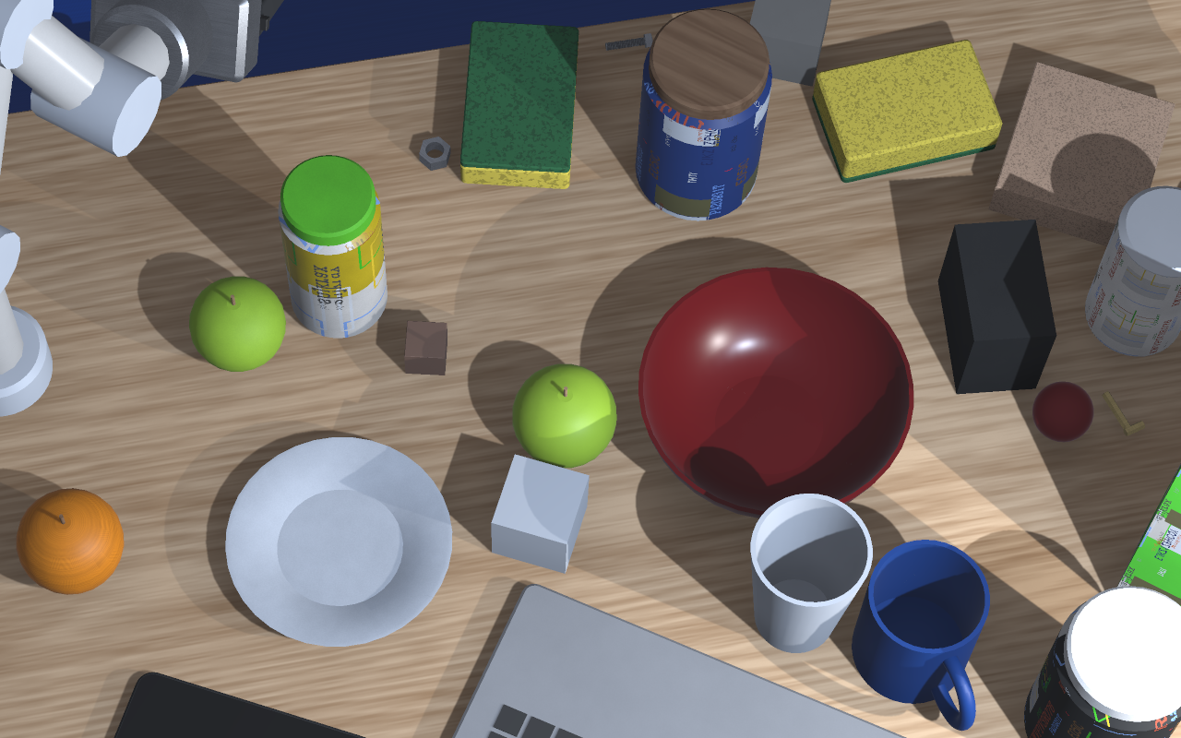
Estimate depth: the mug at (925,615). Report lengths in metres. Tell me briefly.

The mug at (925,615) sits about 1.78 metres away.

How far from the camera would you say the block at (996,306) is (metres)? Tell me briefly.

I'd estimate 1.80 metres.

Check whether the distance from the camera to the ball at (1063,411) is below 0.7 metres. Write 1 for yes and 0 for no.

0

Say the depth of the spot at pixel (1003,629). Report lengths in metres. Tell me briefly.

Depth: 1.78 metres.

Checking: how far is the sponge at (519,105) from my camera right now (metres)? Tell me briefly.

About 1.91 metres from the camera.

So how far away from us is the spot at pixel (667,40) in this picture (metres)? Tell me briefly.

1.80 metres from the camera.

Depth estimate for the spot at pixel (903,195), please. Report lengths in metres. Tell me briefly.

Approximately 1.92 metres.

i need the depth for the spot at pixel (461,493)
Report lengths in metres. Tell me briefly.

That's 1.82 metres.

